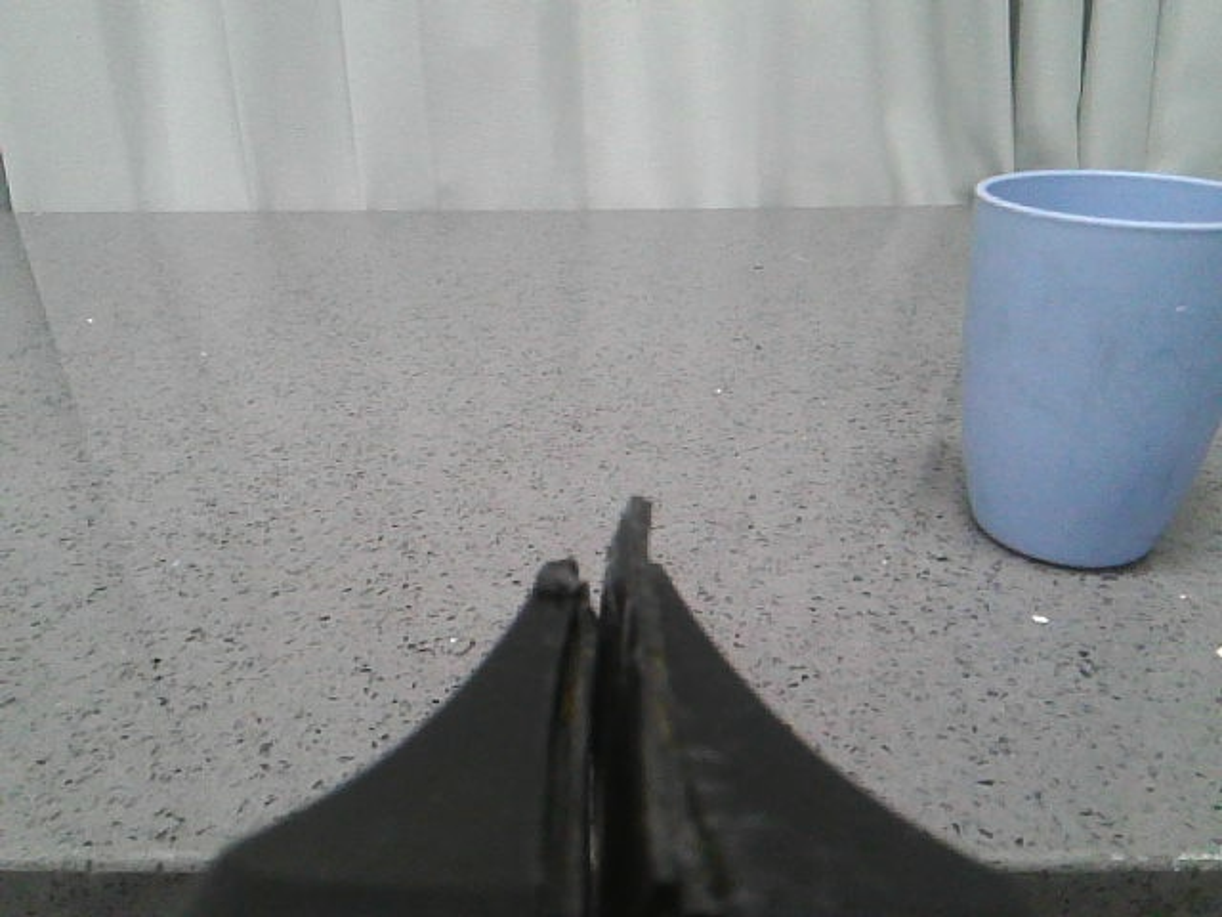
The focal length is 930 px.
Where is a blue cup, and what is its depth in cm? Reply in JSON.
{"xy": [1093, 329], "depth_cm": 24.4}
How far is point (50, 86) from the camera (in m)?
0.733
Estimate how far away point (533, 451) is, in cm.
35.8
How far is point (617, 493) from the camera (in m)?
0.327
